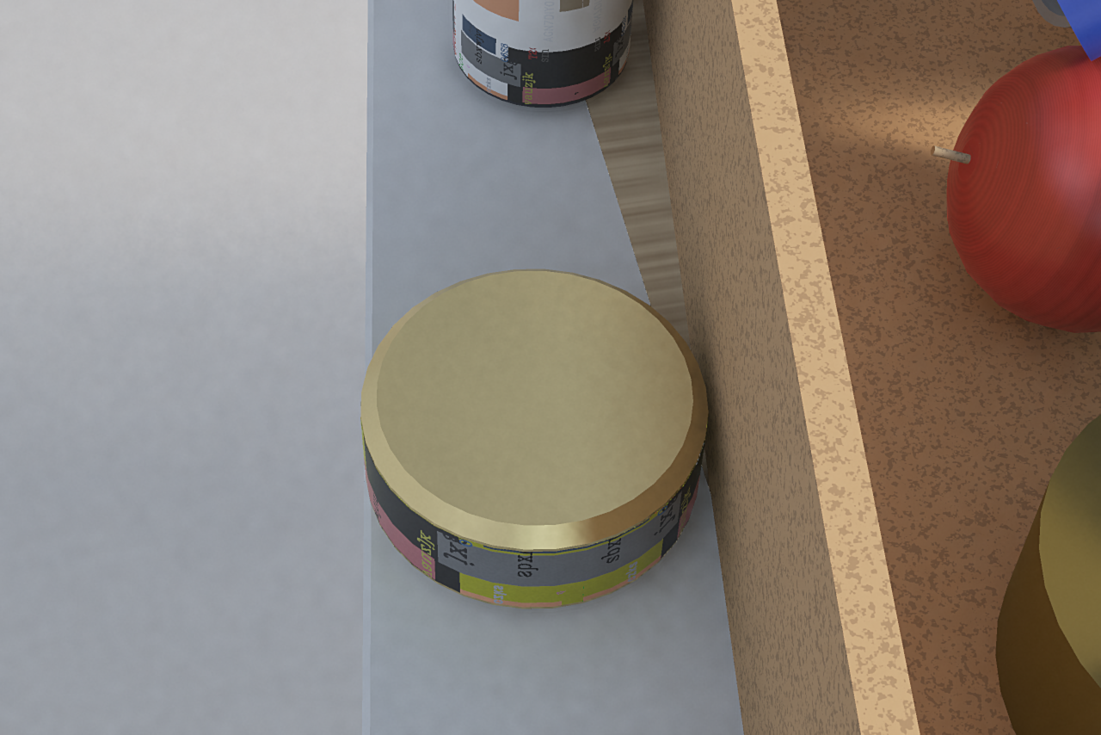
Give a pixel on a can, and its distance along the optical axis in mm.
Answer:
[533,437], 480 mm

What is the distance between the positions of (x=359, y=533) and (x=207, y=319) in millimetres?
196

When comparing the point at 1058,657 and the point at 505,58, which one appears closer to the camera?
the point at 1058,657

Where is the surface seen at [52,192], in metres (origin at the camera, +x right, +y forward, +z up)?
(-0.342, 1.382, 0.120)

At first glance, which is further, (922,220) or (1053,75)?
(922,220)

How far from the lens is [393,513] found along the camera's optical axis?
1.587 ft

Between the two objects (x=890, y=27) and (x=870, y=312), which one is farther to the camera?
(x=890, y=27)

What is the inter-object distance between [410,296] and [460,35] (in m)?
0.086

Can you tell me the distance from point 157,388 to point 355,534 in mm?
171

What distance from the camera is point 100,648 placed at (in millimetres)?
1169

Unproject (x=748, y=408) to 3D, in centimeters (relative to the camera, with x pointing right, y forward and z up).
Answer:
(4.4, 44.7, -0.9)

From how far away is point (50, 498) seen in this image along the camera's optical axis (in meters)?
1.230

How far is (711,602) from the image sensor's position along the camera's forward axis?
494 mm

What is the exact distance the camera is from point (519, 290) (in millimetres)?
508

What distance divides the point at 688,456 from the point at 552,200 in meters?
0.120

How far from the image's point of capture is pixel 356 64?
1464 millimetres

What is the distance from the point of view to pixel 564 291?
508 mm

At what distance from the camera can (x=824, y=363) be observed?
388 mm
